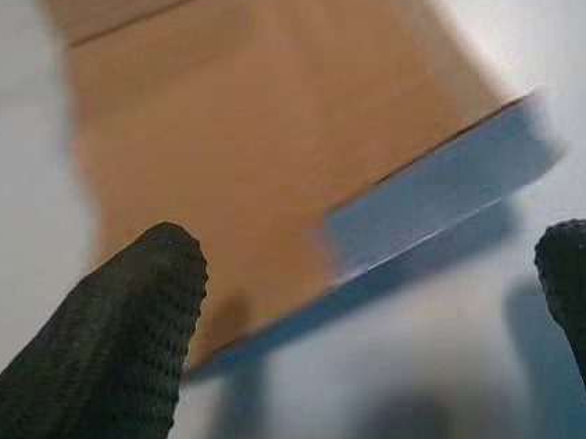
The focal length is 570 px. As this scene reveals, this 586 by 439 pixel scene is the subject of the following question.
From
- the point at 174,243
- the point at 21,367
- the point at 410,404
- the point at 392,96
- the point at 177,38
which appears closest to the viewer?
the point at 21,367

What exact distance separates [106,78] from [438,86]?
0.13 metres

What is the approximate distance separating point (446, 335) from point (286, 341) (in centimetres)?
4.0

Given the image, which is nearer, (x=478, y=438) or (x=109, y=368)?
(x=109, y=368)

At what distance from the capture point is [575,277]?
0.09 metres

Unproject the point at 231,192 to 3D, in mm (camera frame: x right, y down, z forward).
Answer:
(-19, -9, 176)

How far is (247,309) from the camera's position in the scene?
0.15 m

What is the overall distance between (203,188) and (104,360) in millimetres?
117

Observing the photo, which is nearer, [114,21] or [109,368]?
[109,368]

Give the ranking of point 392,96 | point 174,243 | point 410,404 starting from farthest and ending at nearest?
point 392,96 > point 410,404 > point 174,243

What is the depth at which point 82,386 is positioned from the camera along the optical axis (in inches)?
2.51

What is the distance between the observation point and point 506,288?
0.13 metres

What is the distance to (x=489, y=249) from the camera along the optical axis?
0.13m

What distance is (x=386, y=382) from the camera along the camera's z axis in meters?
0.13

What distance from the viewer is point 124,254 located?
8.9 cm

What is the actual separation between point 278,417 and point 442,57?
0.12m

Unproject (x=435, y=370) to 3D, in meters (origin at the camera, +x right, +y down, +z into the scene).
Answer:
(0.032, 0.034, 0.126)

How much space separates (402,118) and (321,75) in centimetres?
3.6

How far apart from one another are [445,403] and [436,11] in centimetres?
12.7

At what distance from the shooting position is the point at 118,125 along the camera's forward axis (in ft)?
0.69

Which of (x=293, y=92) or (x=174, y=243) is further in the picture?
(x=293, y=92)

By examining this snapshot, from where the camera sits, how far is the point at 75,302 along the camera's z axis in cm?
7.6

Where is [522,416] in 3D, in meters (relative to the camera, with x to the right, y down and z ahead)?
(0.048, 0.041, 0.116)
